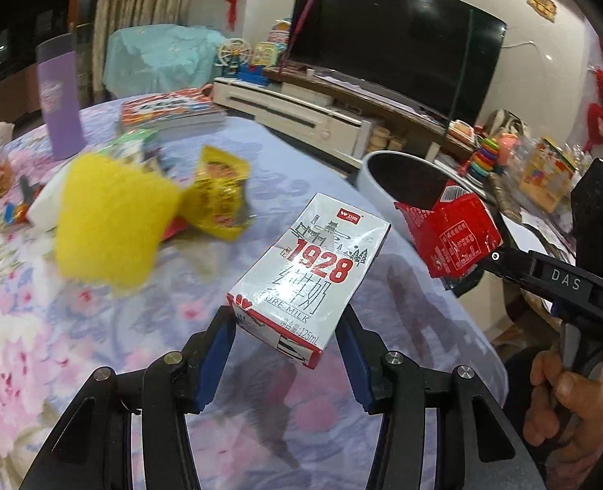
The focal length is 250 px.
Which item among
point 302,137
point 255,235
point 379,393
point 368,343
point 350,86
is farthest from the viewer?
point 302,137

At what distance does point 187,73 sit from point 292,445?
1.94 meters

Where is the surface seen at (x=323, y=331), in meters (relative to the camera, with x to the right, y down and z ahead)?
(0.009, 0.032, 0.091)

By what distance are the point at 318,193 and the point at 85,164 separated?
0.15 m

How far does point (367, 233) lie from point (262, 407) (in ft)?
0.35

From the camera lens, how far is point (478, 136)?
0.94 m

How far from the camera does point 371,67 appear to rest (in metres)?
1.09

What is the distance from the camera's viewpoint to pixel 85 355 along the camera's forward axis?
0.333 feet

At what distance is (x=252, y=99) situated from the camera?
1.41 metres

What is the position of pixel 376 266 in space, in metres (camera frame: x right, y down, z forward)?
(0.063, 0.018, 0.206)

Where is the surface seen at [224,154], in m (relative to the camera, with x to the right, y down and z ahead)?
(-0.063, -0.075, 0.193)

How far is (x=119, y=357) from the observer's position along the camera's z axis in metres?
0.11

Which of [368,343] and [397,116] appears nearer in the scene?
[368,343]

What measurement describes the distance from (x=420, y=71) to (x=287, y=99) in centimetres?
76.1

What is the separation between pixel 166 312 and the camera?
0.14m

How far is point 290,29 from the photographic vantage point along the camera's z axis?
114.1cm

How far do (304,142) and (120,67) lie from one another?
1.62 m

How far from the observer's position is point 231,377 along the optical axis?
123mm

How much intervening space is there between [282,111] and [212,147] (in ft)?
4.42

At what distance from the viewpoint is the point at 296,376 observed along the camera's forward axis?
0.435 ft

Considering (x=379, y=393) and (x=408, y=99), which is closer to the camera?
(x=379, y=393)

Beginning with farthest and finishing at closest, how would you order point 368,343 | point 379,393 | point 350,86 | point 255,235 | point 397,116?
1. point 350,86
2. point 397,116
3. point 255,235
4. point 368,343
5. point 379,393
